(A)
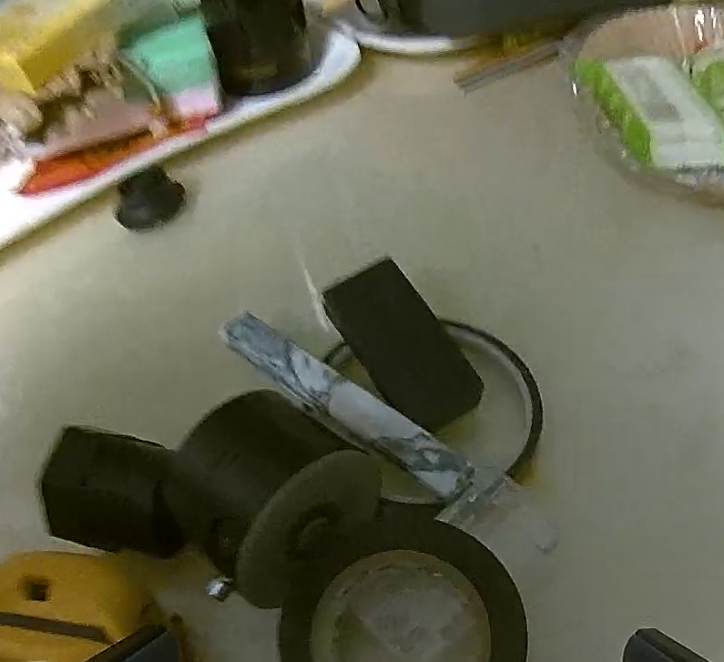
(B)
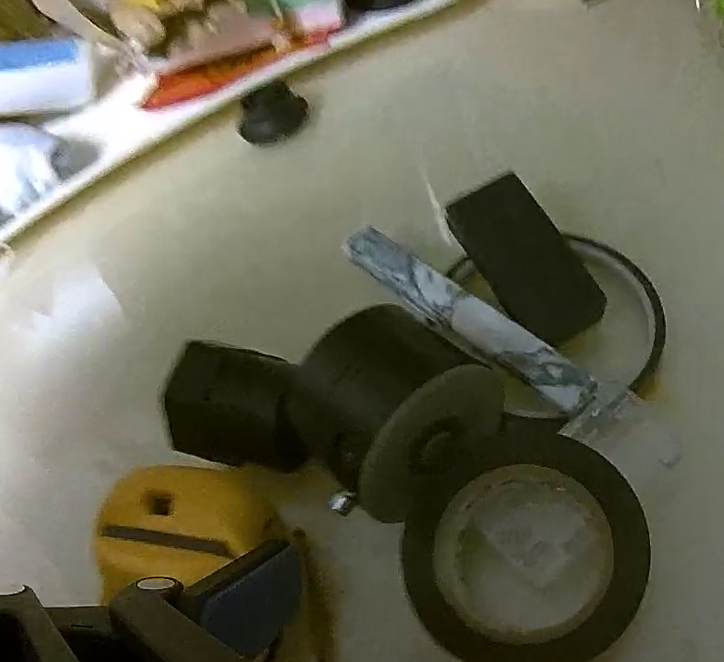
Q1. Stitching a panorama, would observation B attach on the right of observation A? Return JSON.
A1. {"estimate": "no"}

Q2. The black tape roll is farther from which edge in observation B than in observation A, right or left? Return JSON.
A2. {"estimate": "left"}

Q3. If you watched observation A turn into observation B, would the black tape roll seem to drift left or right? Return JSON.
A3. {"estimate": "right"}

